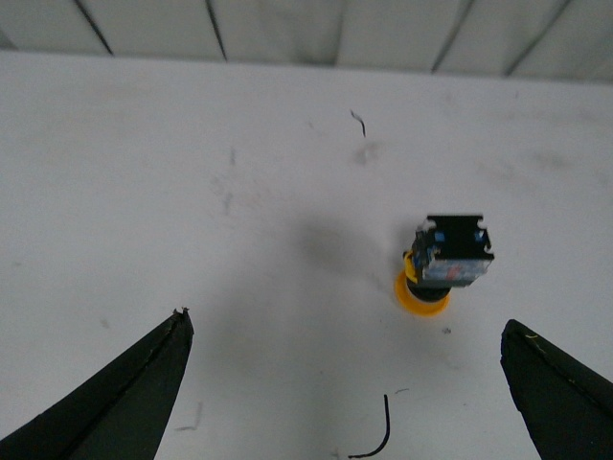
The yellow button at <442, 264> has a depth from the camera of 22.5 centimetres.
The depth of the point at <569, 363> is 8.0 centimetres.
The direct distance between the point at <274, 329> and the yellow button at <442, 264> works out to 13.2 centimetres.
